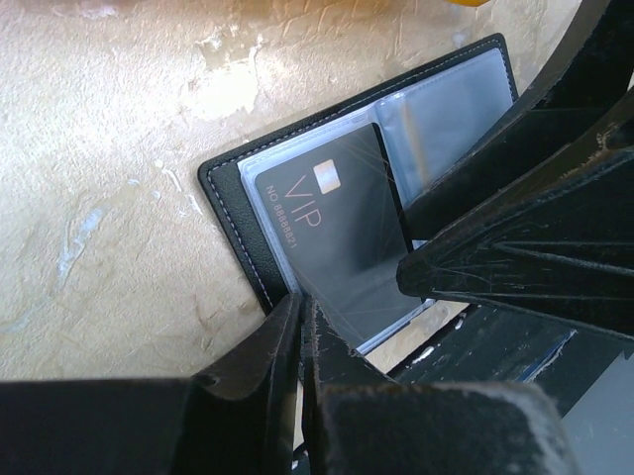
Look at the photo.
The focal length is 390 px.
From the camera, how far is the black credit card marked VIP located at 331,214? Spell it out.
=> Fifteen centimetres
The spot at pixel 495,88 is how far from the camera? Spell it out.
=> Eighteen centimetres
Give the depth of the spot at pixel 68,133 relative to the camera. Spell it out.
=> Eleven centimetres
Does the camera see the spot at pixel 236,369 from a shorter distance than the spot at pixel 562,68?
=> Yes
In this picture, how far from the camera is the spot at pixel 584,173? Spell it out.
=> Nine centimetres
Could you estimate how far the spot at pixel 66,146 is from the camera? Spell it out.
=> Eleven centimetres
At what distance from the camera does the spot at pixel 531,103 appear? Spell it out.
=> Fourteen centimetres
